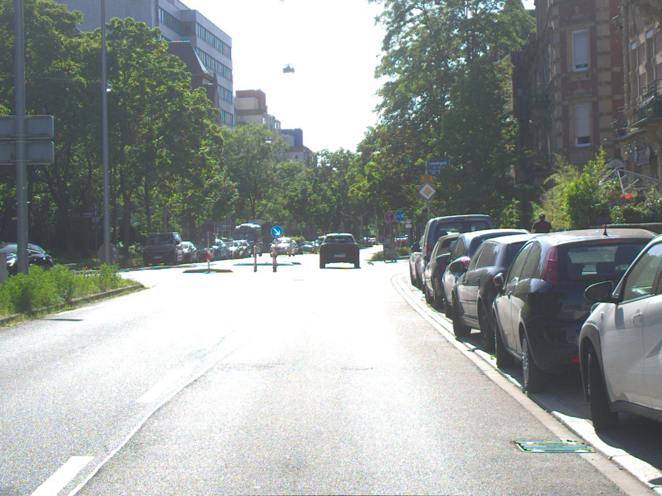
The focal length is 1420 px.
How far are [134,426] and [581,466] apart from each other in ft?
11.7

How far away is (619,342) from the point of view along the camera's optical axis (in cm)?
1005

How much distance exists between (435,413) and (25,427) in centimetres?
349

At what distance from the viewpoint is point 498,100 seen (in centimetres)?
7871

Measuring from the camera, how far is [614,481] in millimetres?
8987

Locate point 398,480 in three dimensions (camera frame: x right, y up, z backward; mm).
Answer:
(429, -1474, -9064)

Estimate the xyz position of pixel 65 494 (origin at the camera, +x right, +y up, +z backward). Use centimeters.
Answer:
(-160, -148, -860)

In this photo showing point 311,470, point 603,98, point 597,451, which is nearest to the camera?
point 311,470

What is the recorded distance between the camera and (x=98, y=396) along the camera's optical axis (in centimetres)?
1322

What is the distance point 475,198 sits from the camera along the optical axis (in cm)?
7898

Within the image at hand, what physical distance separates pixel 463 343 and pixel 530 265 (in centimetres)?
539

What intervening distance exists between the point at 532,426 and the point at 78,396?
4.33 meters

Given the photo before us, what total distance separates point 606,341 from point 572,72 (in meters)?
59.2

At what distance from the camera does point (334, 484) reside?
28.6ft

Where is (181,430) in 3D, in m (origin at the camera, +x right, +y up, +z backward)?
(-1.16, -1.41, -11.00)

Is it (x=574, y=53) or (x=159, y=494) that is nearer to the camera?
(x=159, y=494)

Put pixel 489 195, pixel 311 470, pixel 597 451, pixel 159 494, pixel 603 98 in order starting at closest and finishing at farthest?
pixel 159 494 → pixel 311 470 → pixel 597 451 → pixel 603 98 → pixel 489 195

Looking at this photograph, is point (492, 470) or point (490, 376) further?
point (490, 376)

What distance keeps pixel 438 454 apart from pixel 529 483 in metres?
1.25

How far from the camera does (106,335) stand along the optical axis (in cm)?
2111

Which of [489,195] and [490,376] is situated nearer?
[490,376]

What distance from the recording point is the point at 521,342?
14.4 m

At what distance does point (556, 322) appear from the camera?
12641 mm
